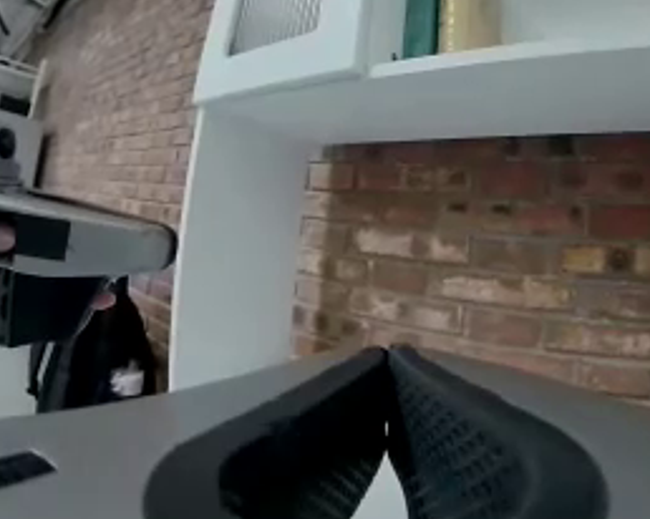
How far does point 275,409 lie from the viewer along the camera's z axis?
83 millimetres

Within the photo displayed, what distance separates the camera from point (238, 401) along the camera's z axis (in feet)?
0.279

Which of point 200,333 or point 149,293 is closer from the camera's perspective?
point 200,333

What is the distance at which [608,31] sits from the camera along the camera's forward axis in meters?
0.389

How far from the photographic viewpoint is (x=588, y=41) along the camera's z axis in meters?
0.226

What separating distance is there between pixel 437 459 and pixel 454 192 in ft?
1.958

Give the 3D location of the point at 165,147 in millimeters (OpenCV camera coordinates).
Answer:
(-552, -357, 1234)

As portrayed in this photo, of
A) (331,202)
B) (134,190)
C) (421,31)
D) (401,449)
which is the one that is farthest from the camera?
(134,190)

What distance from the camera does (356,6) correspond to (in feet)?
1.132

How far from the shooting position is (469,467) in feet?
0.259

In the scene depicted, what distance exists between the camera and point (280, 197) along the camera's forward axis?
0.700m

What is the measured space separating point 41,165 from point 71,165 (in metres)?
0.680

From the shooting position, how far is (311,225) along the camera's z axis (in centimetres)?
83.3

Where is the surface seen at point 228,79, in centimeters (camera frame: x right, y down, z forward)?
(-14.1, -24.1, 48.5)

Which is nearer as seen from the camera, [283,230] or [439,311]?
[439,311]

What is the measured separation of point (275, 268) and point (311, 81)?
0.396 m

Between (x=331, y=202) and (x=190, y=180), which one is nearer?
(x=190, y=180)

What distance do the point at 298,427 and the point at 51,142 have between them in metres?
2.771

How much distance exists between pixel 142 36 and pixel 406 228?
1.516 m

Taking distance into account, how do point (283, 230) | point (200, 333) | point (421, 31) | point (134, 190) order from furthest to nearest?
point (134, 190) → point (283, 230) → point (200, 333) → point (421, 31)

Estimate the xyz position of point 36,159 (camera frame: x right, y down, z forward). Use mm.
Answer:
(-1848, -524, 2136)

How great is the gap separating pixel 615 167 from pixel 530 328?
0.945 ft

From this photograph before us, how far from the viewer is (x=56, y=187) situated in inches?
77.62
